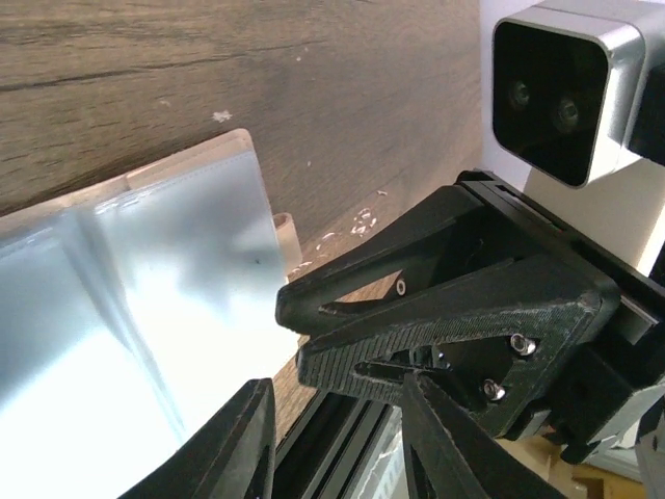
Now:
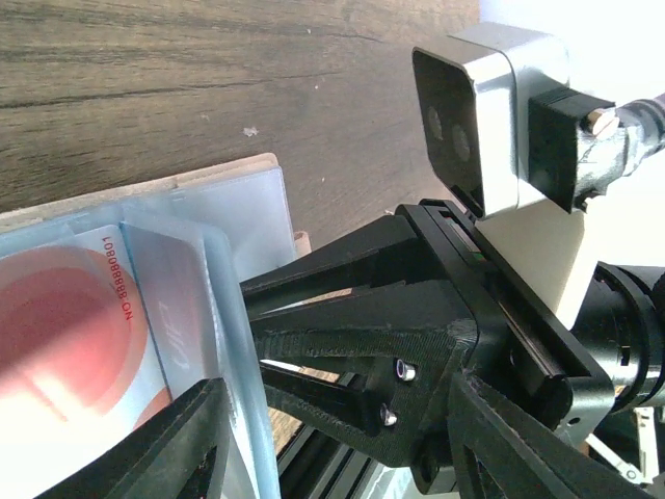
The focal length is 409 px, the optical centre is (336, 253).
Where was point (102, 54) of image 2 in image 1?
[22, 32]
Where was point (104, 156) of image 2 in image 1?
[38, 160]
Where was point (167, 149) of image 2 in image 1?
[120, 144]
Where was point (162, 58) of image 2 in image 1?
[105, 34]
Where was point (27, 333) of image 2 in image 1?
out of view
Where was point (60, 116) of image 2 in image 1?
out of view
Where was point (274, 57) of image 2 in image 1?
[247, 26]
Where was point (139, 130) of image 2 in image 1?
[82, 125]
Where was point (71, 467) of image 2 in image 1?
out of view
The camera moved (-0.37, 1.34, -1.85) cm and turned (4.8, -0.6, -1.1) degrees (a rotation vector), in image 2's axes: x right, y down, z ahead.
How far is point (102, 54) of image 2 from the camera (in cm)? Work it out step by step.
Same point in image 1: (22, 32)
Lens distortion: small
With the camera's turn undone = (22, 32) rotated by (-4.8, 0.6, 1.1) degrees = (45, 70)
Disparity in x = 45 − 102 = -57 px
Pixels from centre = 45 − 336 = -291 px
Depth = (focal length × move right − pixels from centre × move ahead) / disparity = (409 × (-0.37) − (-291) × (-1.85)) / (-57) = (-151.33 − 538.35) / (-57) = -689.68 / (-57) = 12.1 cm
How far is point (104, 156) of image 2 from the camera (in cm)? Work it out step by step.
Same point in image 1: (38, 160)
Lens distortion: small
With the camera's turn undone = (38, 160) rotated by (-4.8, 0.6, 1.1) degrees = (51, 191)
Disparity in x = 51 − 104 = -53 px
Pixels from centre = 51 − 336 = -285 px
Depth = (focal length × move right − pixels from centre × move ahead) / disparity = (409 × (-0.37) − (-285) × (-1.85)) / (-53) = (-151.33 − 527.25) / (-53) = -678.58 / (-53) = 12.8 cm
